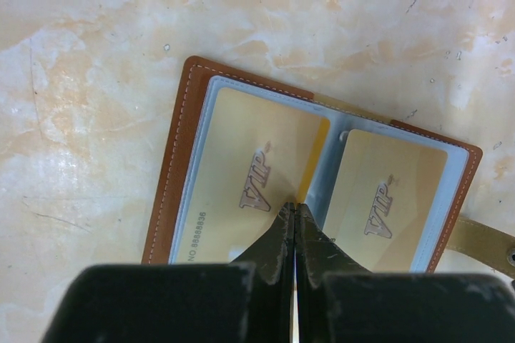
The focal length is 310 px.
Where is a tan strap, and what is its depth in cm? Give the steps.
Location: (508, 254)
Endpoints: (491, 267), (505, 234)
Span in pixels = √((505 - 491)² + (267 - 234)²) = 36 px
Physical span ≈ 2.0 cm
Depth = focal length × physical span / span in pixels = 310 × 2.0 / 36 = 17.2 cm
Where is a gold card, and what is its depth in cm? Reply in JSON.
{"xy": [392, 168], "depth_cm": 15.1}
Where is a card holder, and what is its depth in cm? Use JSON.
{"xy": [340, 118], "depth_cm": 14.8}
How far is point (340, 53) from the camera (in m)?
0.146
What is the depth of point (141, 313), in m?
0.030
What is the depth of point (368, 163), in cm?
14.9
